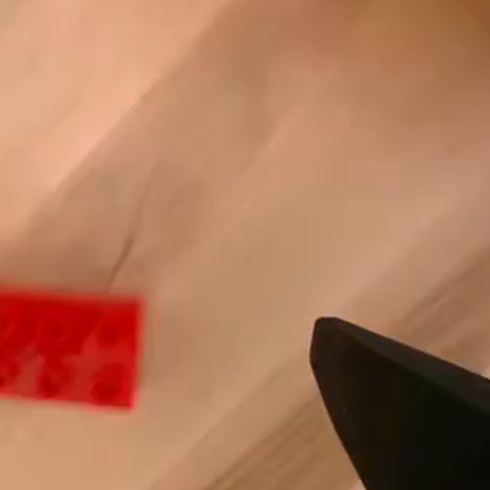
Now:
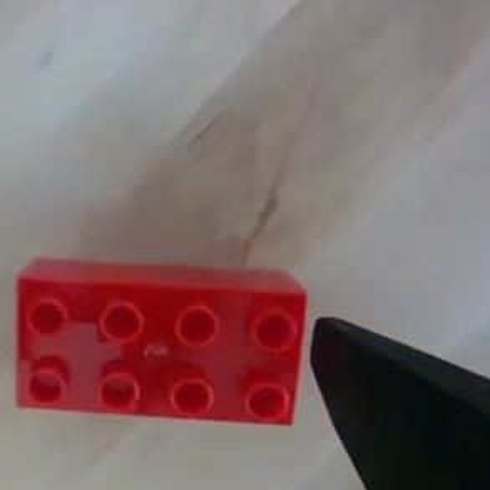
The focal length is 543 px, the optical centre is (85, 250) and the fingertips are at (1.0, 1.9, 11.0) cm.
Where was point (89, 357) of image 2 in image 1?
out of view
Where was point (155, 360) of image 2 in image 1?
[40, 356]
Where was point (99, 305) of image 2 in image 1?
out of view
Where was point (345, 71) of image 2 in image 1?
[180, 148]
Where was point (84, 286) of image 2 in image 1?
out of view
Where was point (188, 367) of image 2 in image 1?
[64, 362]
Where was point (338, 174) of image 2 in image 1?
[182, 222]
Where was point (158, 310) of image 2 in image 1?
[44, 318]
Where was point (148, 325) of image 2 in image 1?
[36, 329]
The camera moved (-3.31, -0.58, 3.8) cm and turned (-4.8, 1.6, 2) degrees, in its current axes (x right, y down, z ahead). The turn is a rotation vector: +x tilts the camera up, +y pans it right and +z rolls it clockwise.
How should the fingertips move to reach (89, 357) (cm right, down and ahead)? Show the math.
Match in image 1: out of view, so can't triangulate
Estimated depth ≈ 11.4 cm
Right of the camera = (x - centre x) · depth / focal length = (89 - 85) · 11.4 / 543 = 0.1 cm
Down from the camera = (y - centre y) · depth / focal length = (357 - 250) · 11.4 / 543 = 2.2 cm
Offset = (right, down, depth) - fingertips = (0.1, 2.2, 11.4) - (1.0, 1.9, 11.0) = (-0.9, 0.3, 0.4) cm
If I closed now, would that point be between the fingertips? yes
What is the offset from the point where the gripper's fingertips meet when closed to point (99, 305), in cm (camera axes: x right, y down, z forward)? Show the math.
Match in image 1: out of view, so can't triangulate
Estimated depth ≈ 11.2 cm
Right of the camera = (x - centre x) · depth / focal length = (99 - 85) · 11.2 / 543 = 0.3 cm
Down from the camera = (y - centre y) · depth / focal length = (305 - 250) · 11.2 / 543 = 1.1 cm
Offset = (right, down, depth) - fingertips = (0.3, 1.1, 11.2) - (1.0, 1.9, 11.0) = (-0.7, -0.8, 0.2) cm
If I closed now, would that point be between the fingertips? yes
